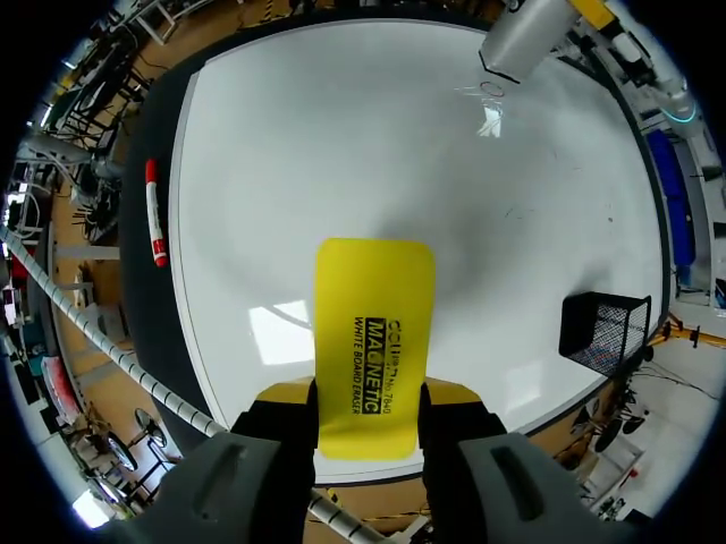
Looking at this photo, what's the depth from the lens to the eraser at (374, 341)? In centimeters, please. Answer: about 9 cm
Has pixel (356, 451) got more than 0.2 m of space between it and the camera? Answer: no
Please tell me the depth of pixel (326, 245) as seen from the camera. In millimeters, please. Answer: about 93 mm
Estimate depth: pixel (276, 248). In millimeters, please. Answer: about 193 mm
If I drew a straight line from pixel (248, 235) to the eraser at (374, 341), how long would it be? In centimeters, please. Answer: about 16 cm
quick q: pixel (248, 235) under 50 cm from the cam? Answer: yes
